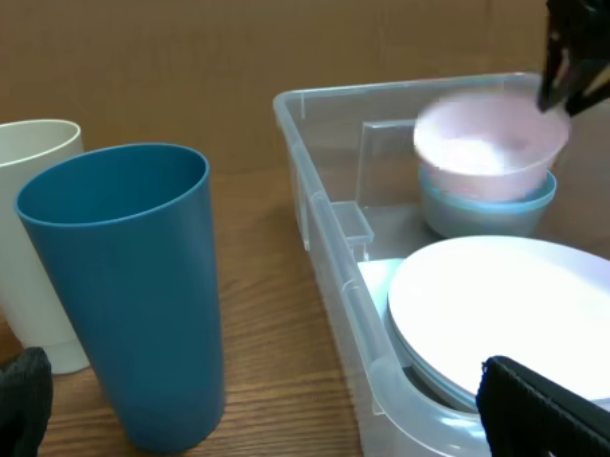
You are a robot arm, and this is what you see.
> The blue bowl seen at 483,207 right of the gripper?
Yes.
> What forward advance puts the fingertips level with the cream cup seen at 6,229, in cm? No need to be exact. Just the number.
15
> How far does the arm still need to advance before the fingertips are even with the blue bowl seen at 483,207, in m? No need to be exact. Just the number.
0.27
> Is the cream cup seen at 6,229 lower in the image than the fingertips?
No.
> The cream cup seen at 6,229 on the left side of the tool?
Yes.
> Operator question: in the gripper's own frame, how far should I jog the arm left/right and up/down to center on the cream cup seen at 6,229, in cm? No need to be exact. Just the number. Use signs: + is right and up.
(-15, -4)
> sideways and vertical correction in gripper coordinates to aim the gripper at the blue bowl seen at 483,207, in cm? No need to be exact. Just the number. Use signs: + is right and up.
(18, -8)
